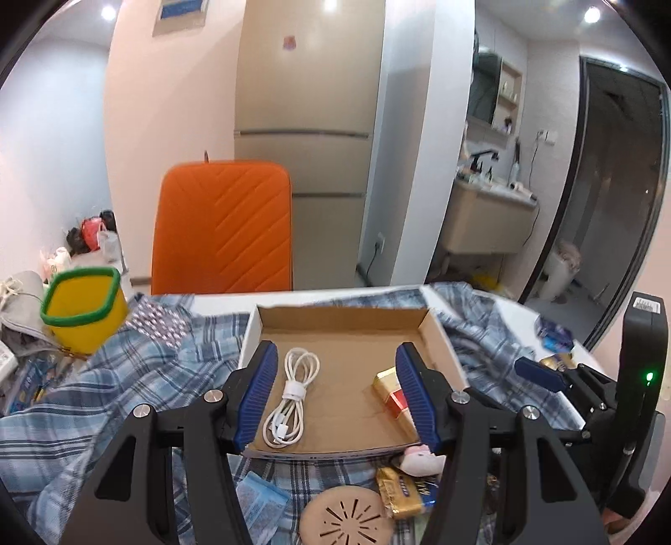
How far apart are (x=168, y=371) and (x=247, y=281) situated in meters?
0.348

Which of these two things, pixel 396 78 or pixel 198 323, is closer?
pixel 198 323

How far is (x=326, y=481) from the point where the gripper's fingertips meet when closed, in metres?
0.160

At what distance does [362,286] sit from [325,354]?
1441 mm

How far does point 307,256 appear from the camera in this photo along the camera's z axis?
1.101 m

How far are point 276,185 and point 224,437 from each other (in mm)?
510

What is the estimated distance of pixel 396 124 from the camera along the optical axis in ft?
3.775

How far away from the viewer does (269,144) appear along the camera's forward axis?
80.2cm

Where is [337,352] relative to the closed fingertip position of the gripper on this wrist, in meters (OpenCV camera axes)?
(0.004, 0.057, 0.188)

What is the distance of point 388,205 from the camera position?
4.427ft

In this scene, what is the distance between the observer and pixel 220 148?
3.856 feet

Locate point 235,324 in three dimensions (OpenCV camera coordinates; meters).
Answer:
(-0.137, 0.062, 0.337)

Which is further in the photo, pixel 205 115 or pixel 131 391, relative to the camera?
pixel 205 115

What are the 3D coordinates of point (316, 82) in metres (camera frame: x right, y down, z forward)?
(-0.062, -0.688, 0.703)

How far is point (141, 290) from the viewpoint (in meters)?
1.459

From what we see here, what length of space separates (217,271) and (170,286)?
0.151 meters

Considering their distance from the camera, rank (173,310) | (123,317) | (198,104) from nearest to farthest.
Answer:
(123,317) → (173,310) → (198,104)

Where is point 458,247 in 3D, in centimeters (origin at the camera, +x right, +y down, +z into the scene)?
(72.0, -19.0, 136.4)

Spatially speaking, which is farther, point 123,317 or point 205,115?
point 205,115

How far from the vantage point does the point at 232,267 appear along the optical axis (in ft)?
1.870

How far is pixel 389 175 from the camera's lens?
1296mm

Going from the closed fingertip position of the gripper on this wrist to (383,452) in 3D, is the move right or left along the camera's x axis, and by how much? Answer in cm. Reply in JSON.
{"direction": "right", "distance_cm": 4.6}

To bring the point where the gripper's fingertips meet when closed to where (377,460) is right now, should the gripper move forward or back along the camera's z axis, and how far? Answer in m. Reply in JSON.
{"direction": "forward", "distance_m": 0.071}

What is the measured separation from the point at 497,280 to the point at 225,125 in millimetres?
2321

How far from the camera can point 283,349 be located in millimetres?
311

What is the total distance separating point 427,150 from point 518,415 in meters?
1.193

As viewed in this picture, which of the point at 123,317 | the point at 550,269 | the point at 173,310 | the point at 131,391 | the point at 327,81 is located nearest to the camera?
the point at 131,391
